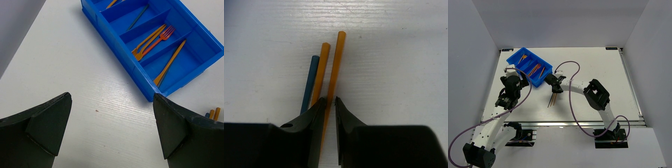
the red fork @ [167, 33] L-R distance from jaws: Right by 0.148 m.
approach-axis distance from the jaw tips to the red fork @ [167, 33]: 0.287 m.
